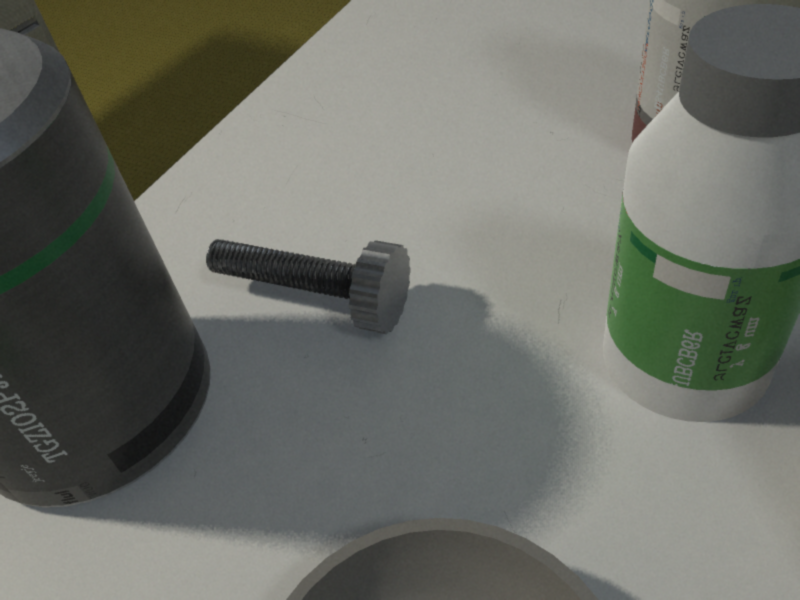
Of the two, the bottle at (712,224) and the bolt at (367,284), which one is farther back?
I think the bolt.
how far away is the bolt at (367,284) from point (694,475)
approx 0.105 meters
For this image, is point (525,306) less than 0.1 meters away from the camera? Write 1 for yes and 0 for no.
0
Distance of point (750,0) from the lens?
About 0.224 meters.
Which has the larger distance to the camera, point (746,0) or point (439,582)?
Point (746,0) sits farther back.
